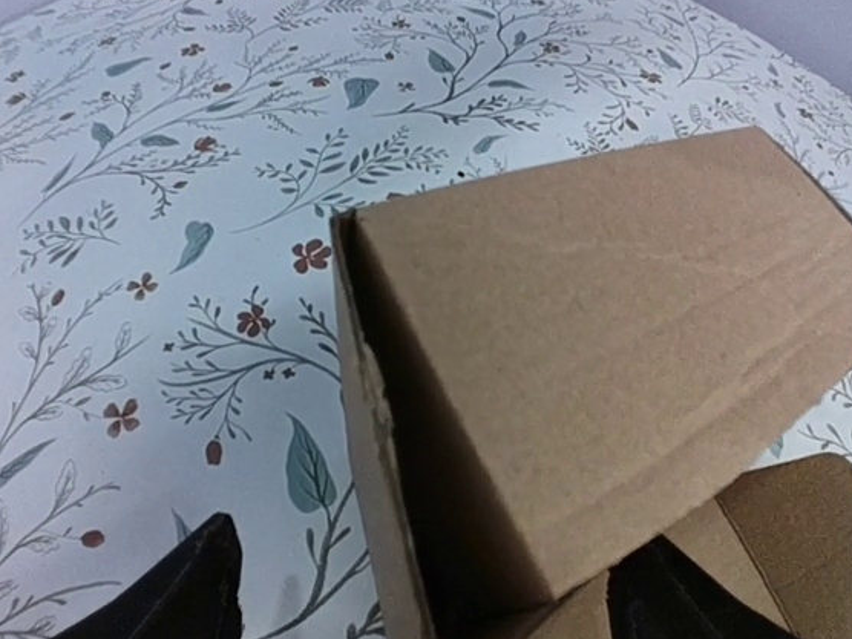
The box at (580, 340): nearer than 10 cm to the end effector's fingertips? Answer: yep
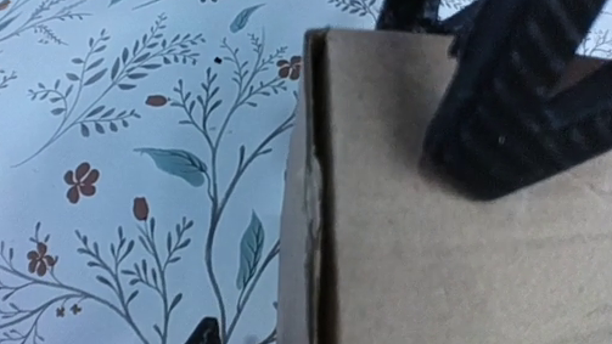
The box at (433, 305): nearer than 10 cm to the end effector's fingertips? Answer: yep
